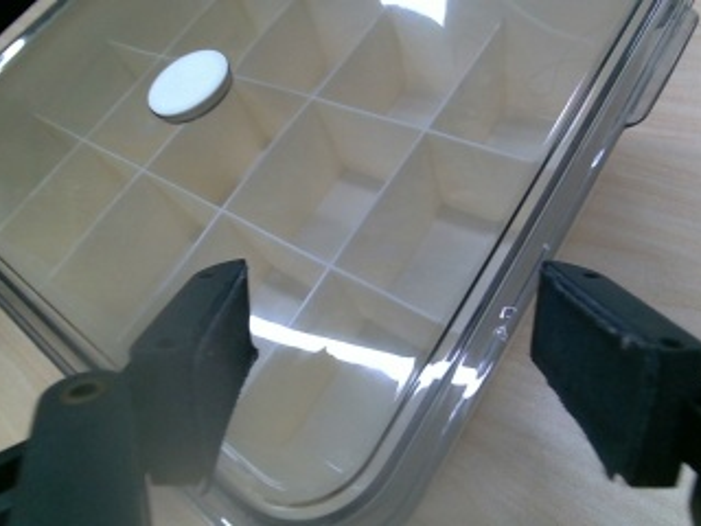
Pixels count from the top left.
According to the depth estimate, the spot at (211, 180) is 24.5cm from the camera.
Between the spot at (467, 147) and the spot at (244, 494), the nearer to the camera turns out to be the spot at (244, 494).
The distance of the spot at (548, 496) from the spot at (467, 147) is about 11.9cm.
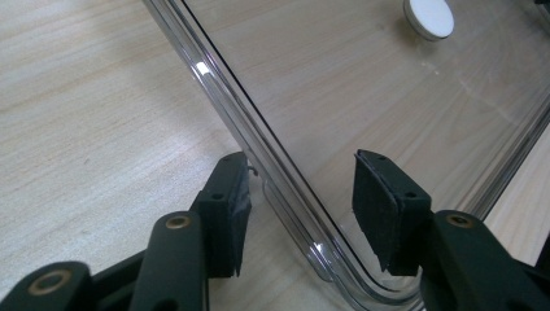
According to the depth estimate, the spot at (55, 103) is 10.6cm from the camera.
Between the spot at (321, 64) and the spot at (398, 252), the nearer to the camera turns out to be the spot at (398, 252).
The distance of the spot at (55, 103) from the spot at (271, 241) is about 9.9cm.
